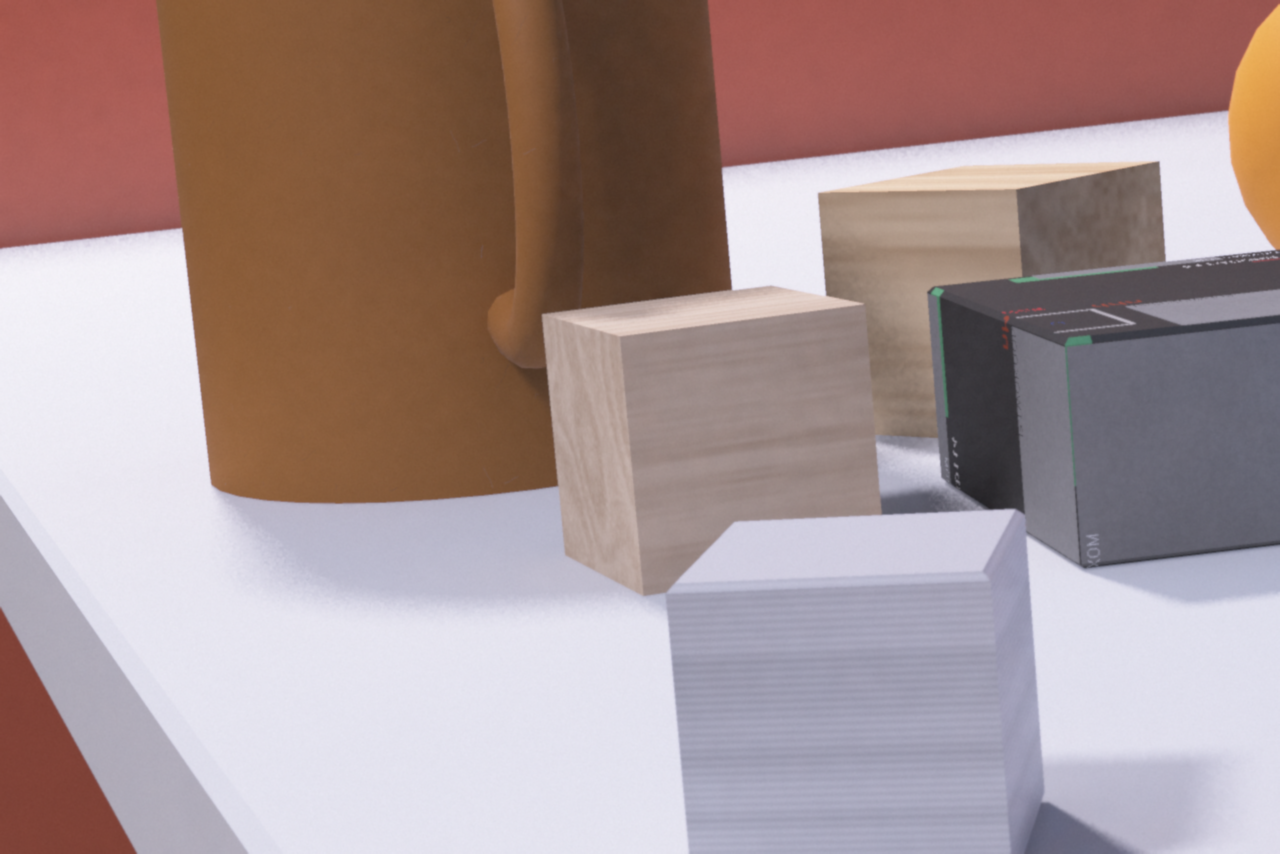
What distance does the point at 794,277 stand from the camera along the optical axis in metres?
0.743

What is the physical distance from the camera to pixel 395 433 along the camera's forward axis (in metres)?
0.472

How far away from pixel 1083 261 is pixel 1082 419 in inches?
4.34

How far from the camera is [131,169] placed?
1.074 meters

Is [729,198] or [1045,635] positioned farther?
[729,198]

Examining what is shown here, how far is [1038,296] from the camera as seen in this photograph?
1.377 ft

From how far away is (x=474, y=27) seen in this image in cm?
46.2

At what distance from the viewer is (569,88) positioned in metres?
0.432

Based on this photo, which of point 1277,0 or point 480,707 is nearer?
point 480,707

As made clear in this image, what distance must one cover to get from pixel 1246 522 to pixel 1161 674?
2.47 inches

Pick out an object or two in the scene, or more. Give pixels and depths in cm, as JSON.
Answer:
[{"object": "cube", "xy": [706, 423], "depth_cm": 38.7}]

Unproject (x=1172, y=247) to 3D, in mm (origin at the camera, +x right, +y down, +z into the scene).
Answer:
(129, -44, 733)

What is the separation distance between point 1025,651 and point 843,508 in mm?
123

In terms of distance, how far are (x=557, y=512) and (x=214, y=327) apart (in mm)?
74

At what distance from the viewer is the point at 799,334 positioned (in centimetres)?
39.0

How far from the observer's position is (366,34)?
462 millimetres

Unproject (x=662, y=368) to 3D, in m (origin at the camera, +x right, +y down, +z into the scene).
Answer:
(0.003, -0.007, 0.385)

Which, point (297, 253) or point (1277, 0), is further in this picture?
point (1277, 0)
